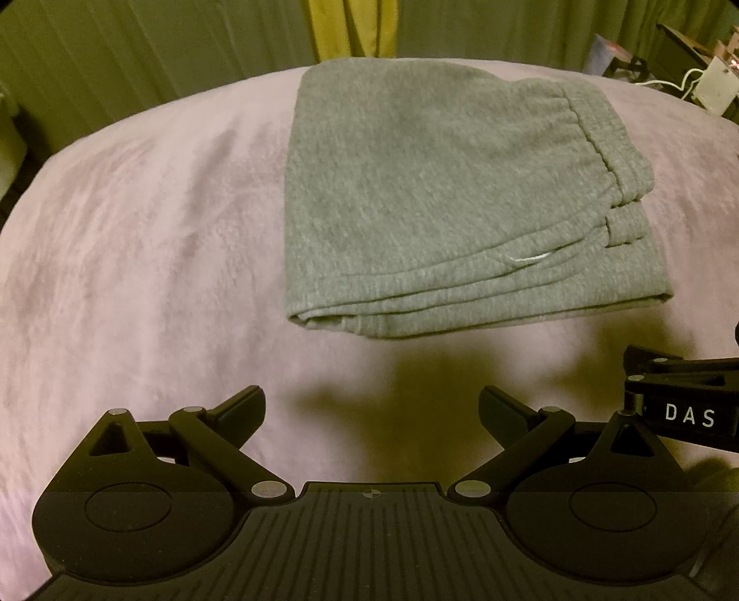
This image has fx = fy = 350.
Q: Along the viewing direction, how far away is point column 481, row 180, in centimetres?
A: 28.1
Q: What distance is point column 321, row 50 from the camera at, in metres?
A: 0.943
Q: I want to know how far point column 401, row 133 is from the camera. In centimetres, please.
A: 28.1
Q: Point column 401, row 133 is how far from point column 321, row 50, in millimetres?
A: 1010
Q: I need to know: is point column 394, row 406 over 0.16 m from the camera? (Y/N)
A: Y
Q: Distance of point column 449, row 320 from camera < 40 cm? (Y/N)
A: Y
